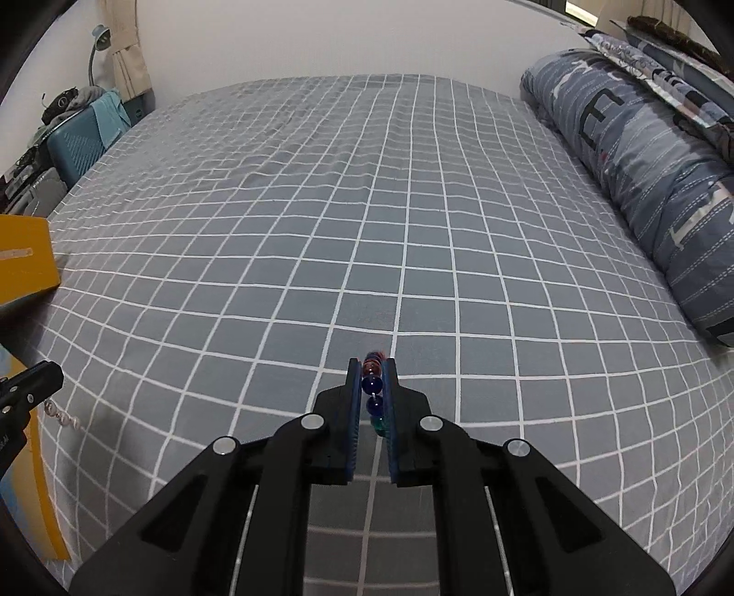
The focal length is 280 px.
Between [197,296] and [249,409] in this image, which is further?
[197,296]

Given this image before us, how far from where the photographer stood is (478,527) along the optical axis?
37 mm

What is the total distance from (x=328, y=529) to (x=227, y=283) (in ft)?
0.727

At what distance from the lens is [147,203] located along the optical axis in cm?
35.1

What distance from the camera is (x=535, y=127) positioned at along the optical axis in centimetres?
55.1

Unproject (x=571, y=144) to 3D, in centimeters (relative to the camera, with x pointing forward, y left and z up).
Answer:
(49.4, -48.5, 38.0)

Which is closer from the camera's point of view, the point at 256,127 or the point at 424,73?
the point at 256,127

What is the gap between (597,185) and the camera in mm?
445

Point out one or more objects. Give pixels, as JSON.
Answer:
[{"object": "bead bracelet", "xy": [373, 390]}]

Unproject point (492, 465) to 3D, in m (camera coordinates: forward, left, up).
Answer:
(0.058, -0.030, -0.042)

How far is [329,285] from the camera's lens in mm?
245

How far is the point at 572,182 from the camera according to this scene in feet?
1.438

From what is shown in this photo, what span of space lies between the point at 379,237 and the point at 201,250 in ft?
0.664

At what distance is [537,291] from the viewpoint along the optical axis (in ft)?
0.817

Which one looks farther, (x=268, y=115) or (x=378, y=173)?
(x=268, y=115)

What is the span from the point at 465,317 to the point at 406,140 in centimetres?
39.9

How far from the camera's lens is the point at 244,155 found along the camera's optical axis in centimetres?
43.5

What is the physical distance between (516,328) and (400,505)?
0.167m
